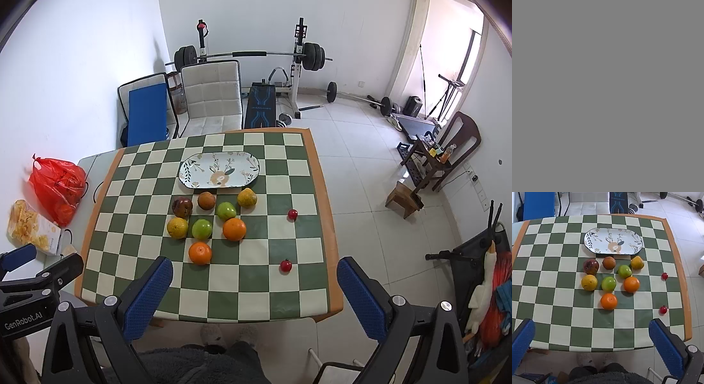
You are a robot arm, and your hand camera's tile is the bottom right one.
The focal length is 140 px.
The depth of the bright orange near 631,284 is 51.9 cm.
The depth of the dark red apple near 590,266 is 53.6 cm.
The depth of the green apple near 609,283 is 52.0 cm.
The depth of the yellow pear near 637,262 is 55.4 cm.
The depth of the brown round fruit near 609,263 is 55.4 cm.
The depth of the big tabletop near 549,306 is 53.1 cm.
